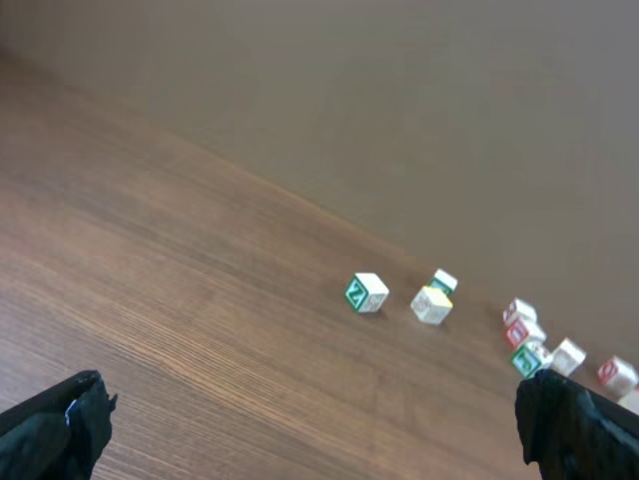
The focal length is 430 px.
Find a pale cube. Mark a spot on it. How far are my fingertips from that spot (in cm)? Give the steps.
Where the fingertips would meet: pixel (315, 394), depth ≈ 9.5 cm
Pale cube: pixel (368, 292), depth ≈ 44.6 cm
Forward = object depth − fingertip depth = 44.6 − 9.5 = 35.1 cm
Right of the fingertips ≈ 5.0 cm
Down from the fingertips ≈ 1.9 cm
Total distance = √(forward² + right² + down²) = √(35.1² + 5.0² + 1.9²) = 35.5 cm
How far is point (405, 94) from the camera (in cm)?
55.6
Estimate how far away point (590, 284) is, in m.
0.625
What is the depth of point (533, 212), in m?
0.594
